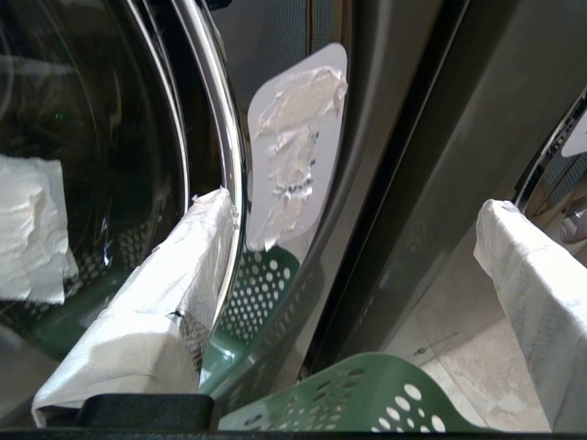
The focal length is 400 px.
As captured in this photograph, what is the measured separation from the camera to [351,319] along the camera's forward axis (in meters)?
0.402

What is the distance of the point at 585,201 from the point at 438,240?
28.6 centimetres

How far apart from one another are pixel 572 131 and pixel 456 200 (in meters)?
0.090

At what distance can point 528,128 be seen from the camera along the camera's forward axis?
9.96 inches

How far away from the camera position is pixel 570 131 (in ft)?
0.858

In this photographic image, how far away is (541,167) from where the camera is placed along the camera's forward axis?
0.282 metres

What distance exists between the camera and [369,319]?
0.403 metres

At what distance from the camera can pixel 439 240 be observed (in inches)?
12.94

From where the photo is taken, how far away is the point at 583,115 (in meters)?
0.253

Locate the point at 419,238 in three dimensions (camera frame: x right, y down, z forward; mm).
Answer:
(103, 15, 320)

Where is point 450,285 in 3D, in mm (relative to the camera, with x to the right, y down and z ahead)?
(172, 71, 423)

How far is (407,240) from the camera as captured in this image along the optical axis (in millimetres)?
317

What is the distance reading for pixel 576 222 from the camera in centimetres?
48.0

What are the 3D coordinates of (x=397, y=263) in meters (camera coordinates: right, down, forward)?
(0.090, 0.037, 0.337)
